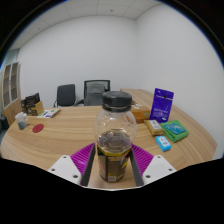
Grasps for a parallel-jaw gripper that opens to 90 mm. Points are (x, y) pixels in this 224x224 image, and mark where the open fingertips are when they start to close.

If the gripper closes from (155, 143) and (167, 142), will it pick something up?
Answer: Yes

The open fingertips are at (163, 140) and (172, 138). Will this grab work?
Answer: No

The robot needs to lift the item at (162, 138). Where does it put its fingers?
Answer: [[160, 151], [171, 148]]

